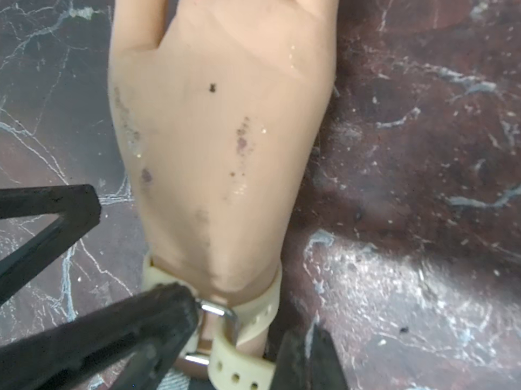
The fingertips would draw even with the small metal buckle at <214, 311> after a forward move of 1.7 centimetres.
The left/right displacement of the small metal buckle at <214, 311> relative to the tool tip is 2.9 centimetres left.
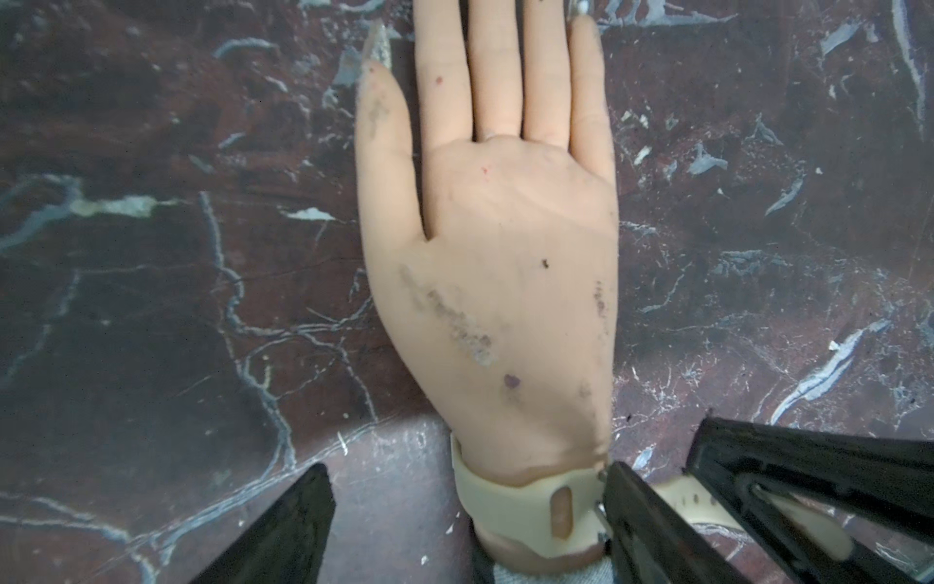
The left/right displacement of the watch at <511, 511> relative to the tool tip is 1.4 centimetres right.
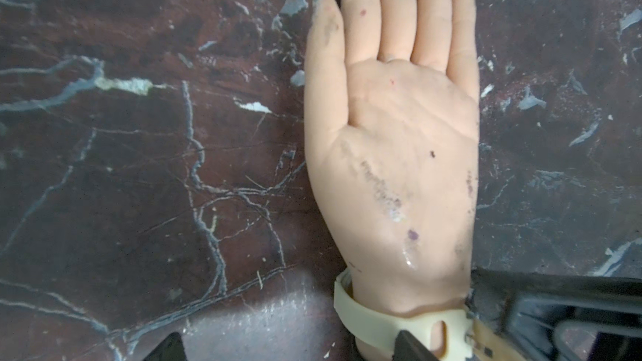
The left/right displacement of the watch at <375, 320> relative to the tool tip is 3.6 centimetres right.
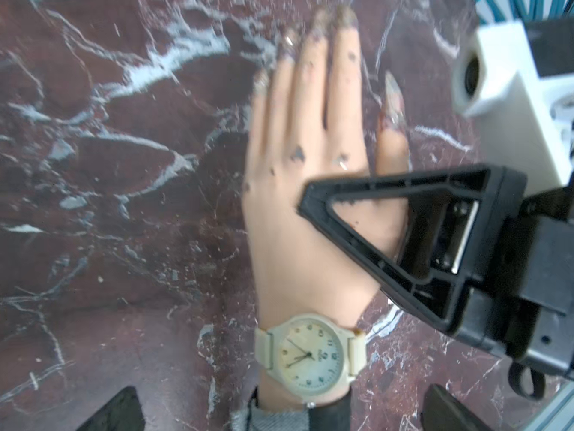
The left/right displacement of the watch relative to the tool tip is 1.3 centimetres right.
